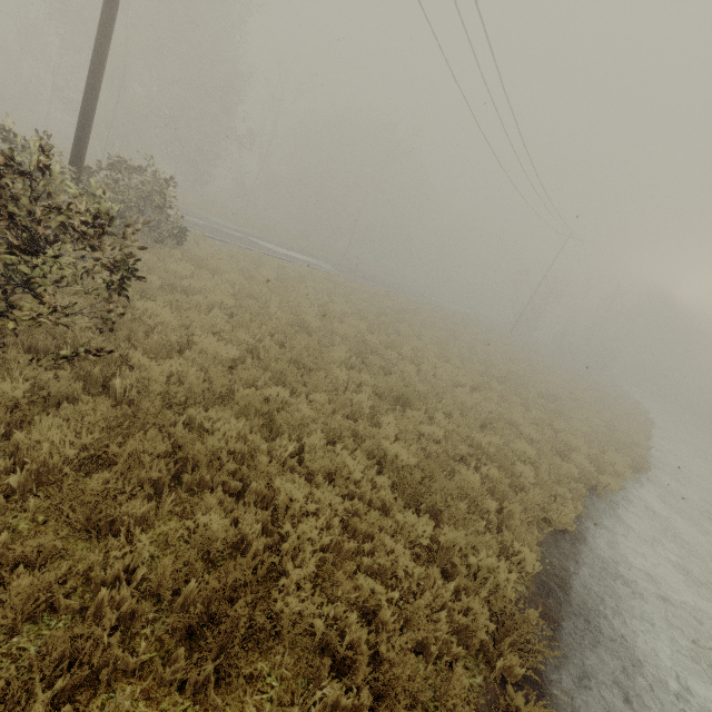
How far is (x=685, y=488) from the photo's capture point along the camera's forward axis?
15430 mm

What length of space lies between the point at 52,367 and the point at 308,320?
6933mm

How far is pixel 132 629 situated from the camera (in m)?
2.97

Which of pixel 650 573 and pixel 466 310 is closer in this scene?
pixel 650 573

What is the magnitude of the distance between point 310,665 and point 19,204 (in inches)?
235

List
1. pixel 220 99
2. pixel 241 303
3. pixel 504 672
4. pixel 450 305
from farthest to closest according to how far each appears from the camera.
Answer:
pixel 450 305 > pixel 220 99 > pixel 241 303 > pixel 504 672

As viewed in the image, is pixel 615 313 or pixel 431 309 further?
pixel 615 313

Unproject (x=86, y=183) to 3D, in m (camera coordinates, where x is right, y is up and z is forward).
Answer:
(-7.42, 4.76, 9.79)

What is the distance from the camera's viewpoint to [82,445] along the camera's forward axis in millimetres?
4156

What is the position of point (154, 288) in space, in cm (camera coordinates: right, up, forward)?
(-471, 157, 830)

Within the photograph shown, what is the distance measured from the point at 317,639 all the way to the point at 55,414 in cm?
412

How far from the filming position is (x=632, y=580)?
283 inches

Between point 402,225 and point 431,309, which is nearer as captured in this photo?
point 431,309

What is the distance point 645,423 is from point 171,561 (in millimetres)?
28575

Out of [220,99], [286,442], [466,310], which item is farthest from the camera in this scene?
[466,310]

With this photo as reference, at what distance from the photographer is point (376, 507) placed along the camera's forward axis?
5.50 meters

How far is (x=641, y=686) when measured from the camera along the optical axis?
4.91m

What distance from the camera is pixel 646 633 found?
597 cm
